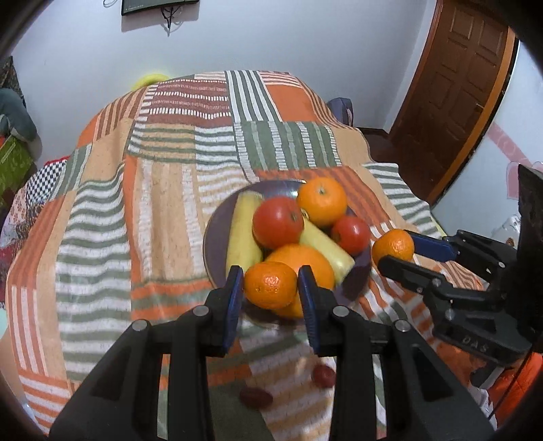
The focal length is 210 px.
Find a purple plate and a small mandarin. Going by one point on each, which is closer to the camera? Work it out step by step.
Purple plate: at (217, 244), depth ~ 21.9 cm
Small mandarin: at (270, 285), depth ~ 11.7 cm
Comparison: 11.7 < 21.9
Closer: small mandarin
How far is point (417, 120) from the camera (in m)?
1.438
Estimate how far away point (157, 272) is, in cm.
18.0
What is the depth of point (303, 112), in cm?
44.5
